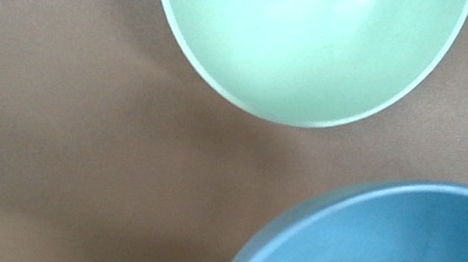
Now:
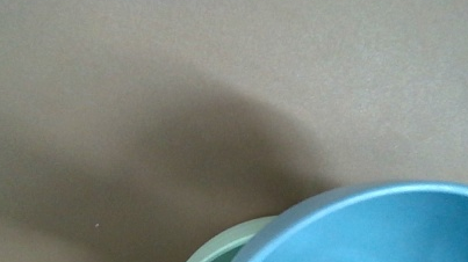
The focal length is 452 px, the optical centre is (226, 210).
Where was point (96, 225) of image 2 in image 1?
out of view
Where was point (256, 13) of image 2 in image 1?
out of view
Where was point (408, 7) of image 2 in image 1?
out of view
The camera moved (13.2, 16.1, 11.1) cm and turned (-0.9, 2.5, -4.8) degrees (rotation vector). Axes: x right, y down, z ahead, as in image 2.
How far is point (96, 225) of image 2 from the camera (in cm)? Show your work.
Match in image 1: out of view, so can't triangulate
Depth by eye: about 24.2 cm
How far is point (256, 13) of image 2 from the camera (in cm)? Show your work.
Match in image 1: out of view, so can't triangulate
Depth by eye: about 21.1 cm
